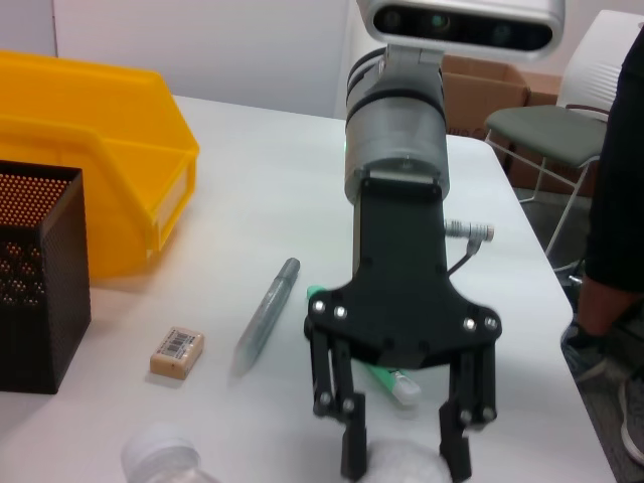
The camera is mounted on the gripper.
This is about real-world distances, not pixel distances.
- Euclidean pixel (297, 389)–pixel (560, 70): 279.5cm
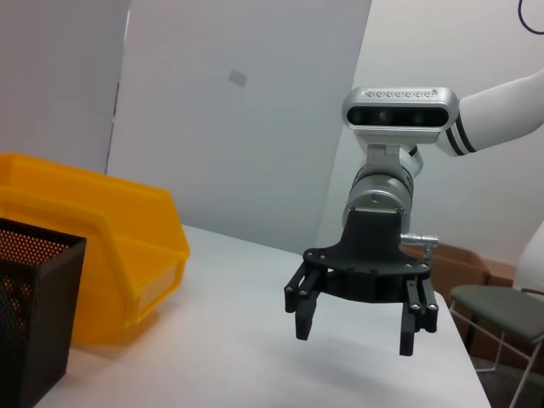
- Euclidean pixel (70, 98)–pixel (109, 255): 42.8cm
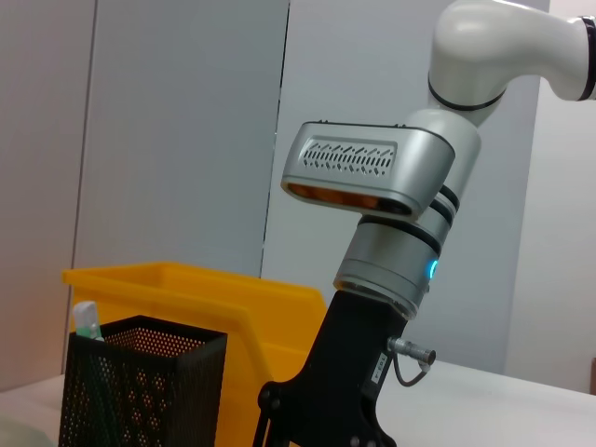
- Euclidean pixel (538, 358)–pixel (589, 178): 82.7cm
